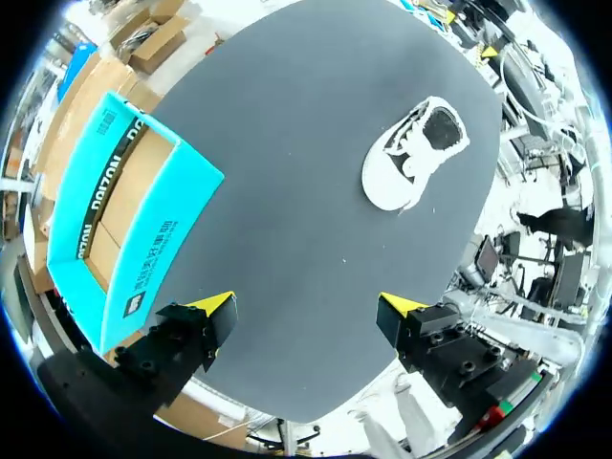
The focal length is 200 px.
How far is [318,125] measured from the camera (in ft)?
0.985

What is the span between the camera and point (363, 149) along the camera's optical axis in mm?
307

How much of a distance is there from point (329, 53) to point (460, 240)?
471 mm

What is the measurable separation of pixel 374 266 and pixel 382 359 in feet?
0.678

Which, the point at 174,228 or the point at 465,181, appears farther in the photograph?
the point at 465,181

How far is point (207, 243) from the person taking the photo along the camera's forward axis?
0.287 metres

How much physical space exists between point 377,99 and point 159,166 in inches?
16.08

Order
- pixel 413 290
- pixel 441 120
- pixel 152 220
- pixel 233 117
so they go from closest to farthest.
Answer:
pixel 152 220
pixel 441 120
pixel 233 117
pixel 413 290

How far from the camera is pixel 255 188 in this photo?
0.960 feet

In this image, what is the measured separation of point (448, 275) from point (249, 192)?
0.408 m

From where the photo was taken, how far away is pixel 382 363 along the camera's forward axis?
1.052 ft

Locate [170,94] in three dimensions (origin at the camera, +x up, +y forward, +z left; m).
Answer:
(0.264, 0.273, 0.278)

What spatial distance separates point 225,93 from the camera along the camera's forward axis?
0.933 ft

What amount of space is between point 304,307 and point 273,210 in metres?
0.158

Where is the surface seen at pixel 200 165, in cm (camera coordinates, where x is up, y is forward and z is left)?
(6.8, 20.4, 12.5)

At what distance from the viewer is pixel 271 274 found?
0.296 metres

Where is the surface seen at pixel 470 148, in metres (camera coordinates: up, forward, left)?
(0.179, 0.335, -0.382)

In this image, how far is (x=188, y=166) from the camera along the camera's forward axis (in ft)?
0.595

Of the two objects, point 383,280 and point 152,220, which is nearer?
point 152,220

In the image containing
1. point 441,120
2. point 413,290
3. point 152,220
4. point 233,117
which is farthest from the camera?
point 413,290

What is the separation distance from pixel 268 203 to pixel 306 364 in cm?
29.3

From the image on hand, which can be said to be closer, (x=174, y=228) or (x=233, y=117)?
(x=174, y=228)

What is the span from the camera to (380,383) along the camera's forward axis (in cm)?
116.7
